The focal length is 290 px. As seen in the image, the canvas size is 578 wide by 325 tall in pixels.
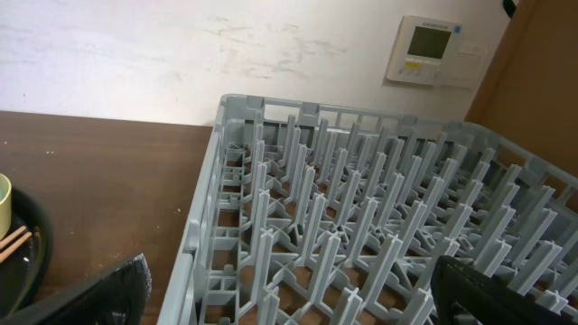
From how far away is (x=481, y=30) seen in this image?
584mm

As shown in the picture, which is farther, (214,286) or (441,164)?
(441,164)

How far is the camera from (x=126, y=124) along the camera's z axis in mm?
559

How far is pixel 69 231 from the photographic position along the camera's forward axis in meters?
0.31

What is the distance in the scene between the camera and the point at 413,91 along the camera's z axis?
2.069 ft

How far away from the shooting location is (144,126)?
0.56 meters

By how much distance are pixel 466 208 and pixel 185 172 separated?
14.70 inches

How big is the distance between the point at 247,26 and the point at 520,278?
52.7 centimetres

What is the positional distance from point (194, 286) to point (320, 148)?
35.9cm

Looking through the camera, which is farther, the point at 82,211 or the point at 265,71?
the point at 265,71

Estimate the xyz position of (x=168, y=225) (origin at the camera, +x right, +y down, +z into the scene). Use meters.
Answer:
(-0.139, 0.075, 0.344)

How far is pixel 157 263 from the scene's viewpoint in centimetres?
29.5

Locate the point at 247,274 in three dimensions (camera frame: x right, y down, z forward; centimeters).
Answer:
(-3.7, 11.1, 28.5)

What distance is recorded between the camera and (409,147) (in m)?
0.53

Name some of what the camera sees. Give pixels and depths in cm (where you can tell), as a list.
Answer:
- brown wooden panel [542,72]: 51.8 cm
- wall control panel [424,47]: 58.2 cm
- grey rack [203,236]

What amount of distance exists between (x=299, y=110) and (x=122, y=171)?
294mm

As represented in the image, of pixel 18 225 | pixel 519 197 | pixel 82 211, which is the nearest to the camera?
pixel 18 225

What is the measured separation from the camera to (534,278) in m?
0.30
